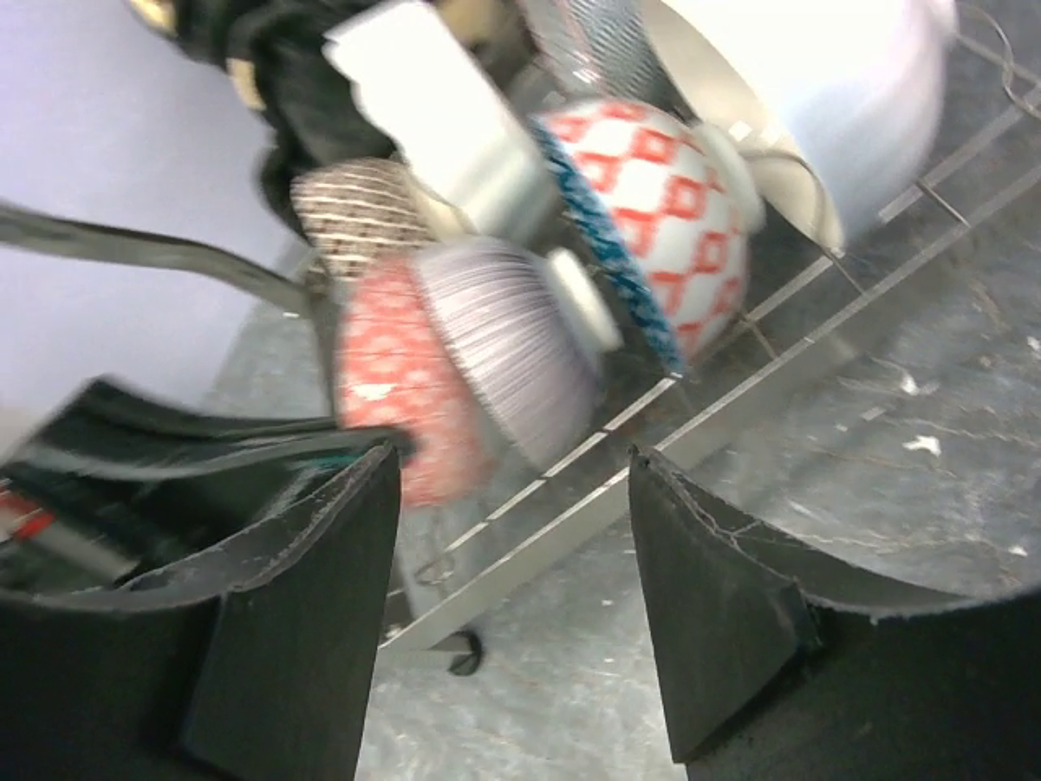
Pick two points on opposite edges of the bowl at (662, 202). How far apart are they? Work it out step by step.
True size ≈ 9.4 cm
Edges: (604, 99), (732, 315)
Size in pixels = √((732 − 604)² + (315 − 99)²) = 251 px
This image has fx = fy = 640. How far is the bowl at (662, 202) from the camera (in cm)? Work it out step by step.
Depth = focal length × true size / size in pixels = 640 × 9.4 / 251 = 24.0 cm
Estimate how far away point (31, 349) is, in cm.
62.9
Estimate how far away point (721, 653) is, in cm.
8.4
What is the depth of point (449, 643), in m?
0.355
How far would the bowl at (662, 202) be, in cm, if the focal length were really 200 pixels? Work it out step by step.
Depth = focal length × true size / size in pixels = 200 × 9.4 / 251 = 7.5 cm
